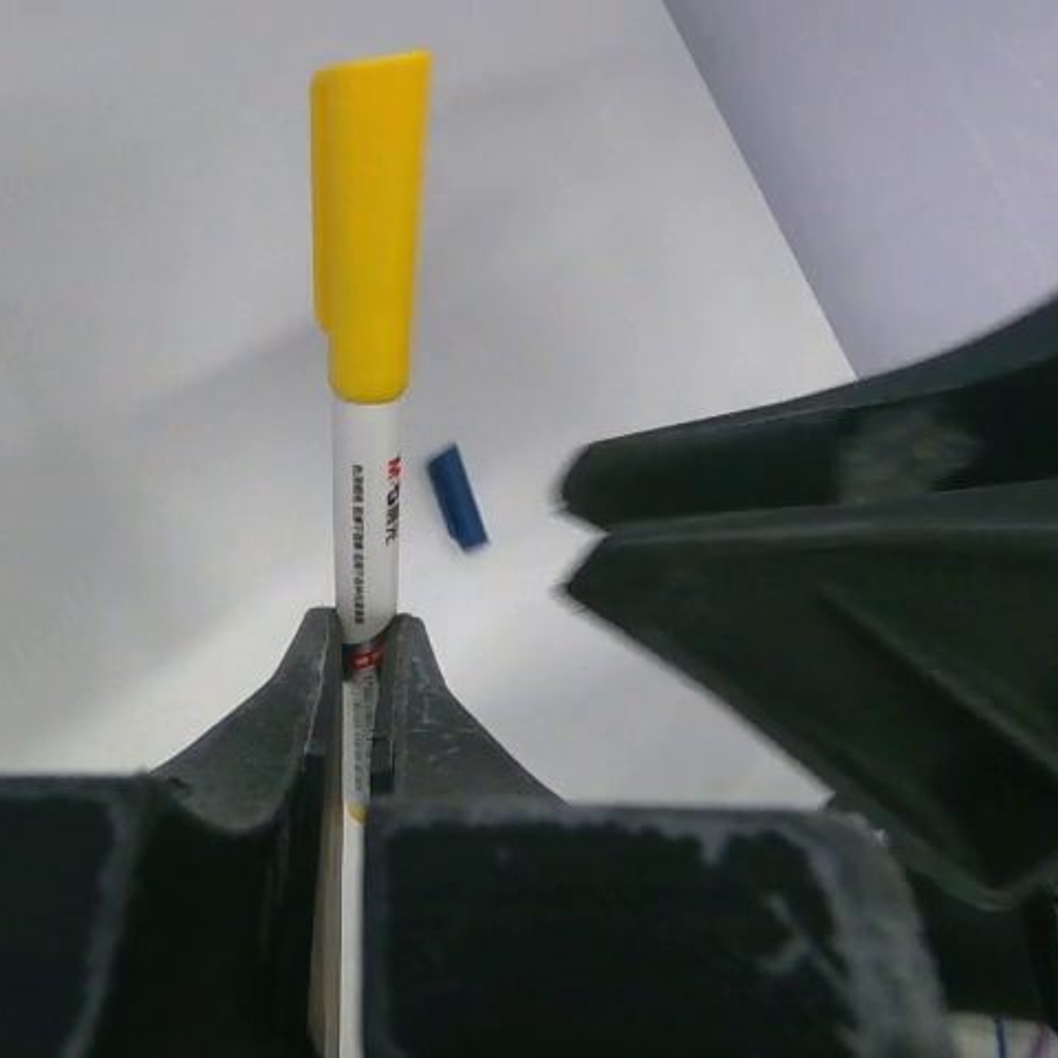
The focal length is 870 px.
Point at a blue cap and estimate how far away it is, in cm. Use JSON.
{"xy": [459, 494], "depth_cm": 33.3}
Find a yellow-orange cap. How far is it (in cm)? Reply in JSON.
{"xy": [369, 210], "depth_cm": 9.7}
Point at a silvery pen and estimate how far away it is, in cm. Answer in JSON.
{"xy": [364, 503], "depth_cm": 12.4}
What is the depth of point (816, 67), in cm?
56.0
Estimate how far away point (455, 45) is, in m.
0.423
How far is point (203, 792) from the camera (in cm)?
7.5
